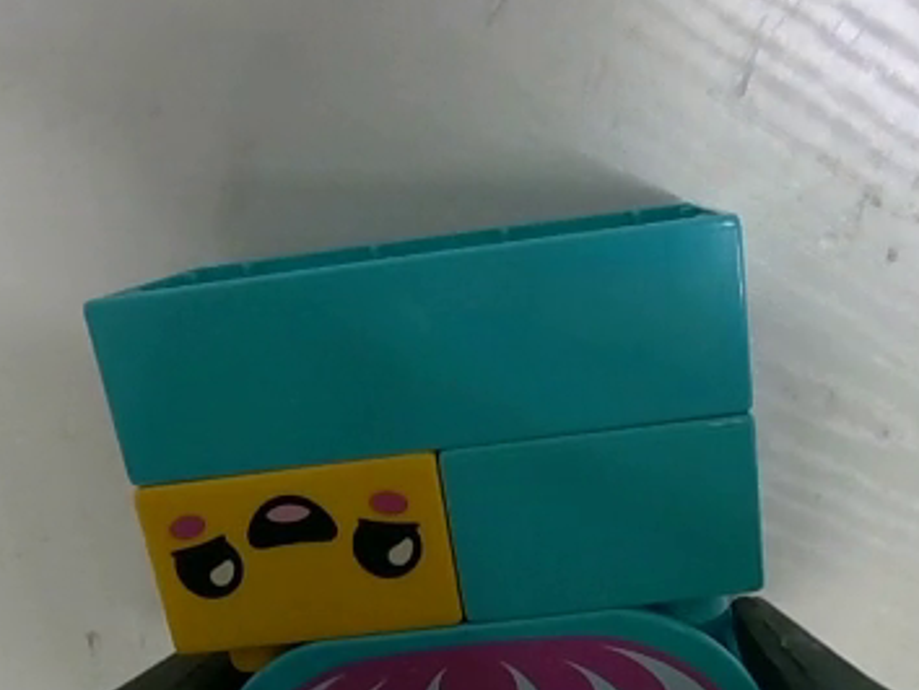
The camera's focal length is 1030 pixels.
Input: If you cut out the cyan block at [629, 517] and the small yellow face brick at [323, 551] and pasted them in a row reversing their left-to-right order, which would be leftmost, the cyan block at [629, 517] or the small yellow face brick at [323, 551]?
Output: The cyan block.
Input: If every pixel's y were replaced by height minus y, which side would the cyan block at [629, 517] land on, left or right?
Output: Right.
